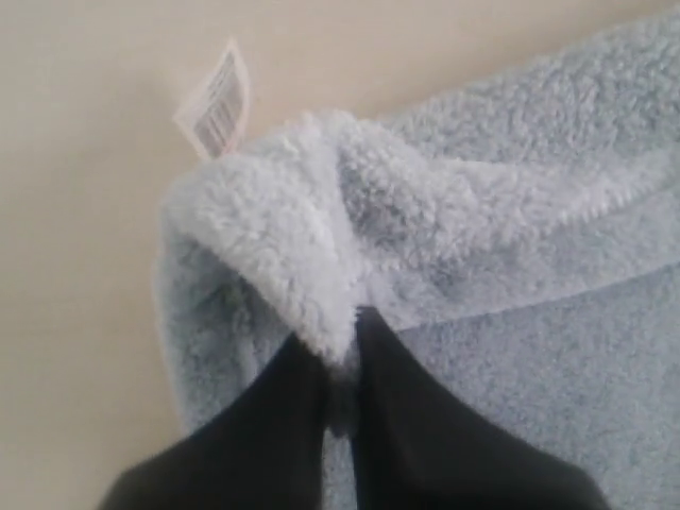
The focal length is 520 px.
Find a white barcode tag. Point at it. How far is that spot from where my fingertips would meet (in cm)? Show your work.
Where the fingertips would meet: pixel (345, 370), depth: about 12.0 cm
White barcode tag: pixel (219, 101), depth: about 14.9 cm
Forward = object depth - fingertip depth = 14.9 - 12.0 = 2.9 cm
Right of the fingertips: about -3.5 cm
Down from the fingertips: about -6.9 cm
Straight-line distance = sqrt(forward^2 + right^2 + down^2) = sqrt(2.9^2 + (-3.5)^2 + (-6.9)^2) = 8.3 cm
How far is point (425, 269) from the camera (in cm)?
14.1
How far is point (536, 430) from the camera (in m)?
0.140
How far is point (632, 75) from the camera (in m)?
0.140
